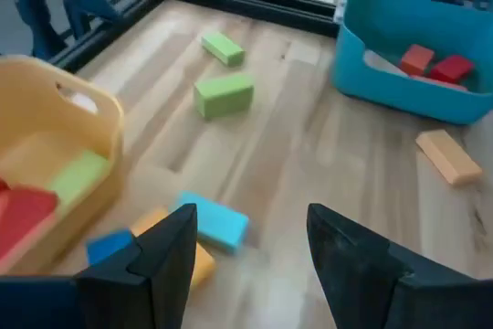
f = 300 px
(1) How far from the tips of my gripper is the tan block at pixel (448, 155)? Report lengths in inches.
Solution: 11.4 inches in a straight line.
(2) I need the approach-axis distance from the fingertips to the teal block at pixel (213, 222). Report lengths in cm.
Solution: About 11.0 centimetres along the axis.
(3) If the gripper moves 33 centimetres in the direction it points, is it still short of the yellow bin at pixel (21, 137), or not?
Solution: no
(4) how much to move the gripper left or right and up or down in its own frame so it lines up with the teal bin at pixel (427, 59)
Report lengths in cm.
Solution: It's 24.9 centimetres right and 5.7 centimetres up in the gripper's frame.
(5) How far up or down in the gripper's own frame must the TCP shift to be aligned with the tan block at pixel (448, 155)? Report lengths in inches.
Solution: Go 1.4 inches down.
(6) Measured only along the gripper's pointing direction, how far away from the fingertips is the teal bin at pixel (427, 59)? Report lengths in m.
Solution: That'd be 0.311 metres.
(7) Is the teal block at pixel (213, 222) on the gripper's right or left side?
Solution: Left, judging by the image.
